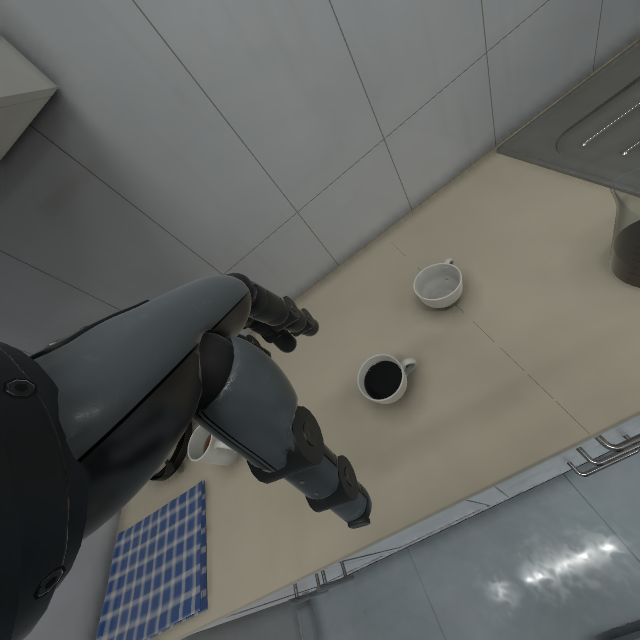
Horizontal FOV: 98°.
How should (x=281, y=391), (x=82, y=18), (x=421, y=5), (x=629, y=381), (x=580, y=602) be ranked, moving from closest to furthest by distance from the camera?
(x=281, y=391) → (x=629, y=381) → (x=82, y=18) → (x=421, y=5) → (x=580, y=602)

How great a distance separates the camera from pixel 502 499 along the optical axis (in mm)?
890

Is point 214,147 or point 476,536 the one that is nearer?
point 214,147

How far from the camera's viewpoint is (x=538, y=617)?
802mm

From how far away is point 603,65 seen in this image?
0.646 meters

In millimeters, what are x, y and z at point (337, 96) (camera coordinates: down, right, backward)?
(-437, 34, -536)

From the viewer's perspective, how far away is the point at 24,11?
14.61 inches

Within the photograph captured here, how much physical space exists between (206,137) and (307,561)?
2.555 feet

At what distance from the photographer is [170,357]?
0.067 meters

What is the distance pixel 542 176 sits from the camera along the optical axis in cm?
58.7

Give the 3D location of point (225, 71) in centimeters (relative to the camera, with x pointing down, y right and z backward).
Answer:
(-42.3, -16.1, -46.7)

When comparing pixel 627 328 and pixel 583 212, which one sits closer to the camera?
pixel 627 328

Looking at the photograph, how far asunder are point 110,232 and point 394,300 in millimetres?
630

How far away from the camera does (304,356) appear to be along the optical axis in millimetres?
701

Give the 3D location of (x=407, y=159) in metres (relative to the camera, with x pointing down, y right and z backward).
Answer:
(-0.386, 0.210, -0.659)

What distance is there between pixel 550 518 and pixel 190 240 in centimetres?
135.3

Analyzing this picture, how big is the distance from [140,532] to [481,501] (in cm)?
87.8

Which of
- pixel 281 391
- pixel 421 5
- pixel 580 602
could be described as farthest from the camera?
pixel 580 602

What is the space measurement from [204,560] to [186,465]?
235 mm

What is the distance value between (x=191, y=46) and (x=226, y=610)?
962 mm

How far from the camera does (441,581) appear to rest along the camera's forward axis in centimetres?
94.8

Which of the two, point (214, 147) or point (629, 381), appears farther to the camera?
point (214, 147)

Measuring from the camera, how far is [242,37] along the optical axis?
1.466ft
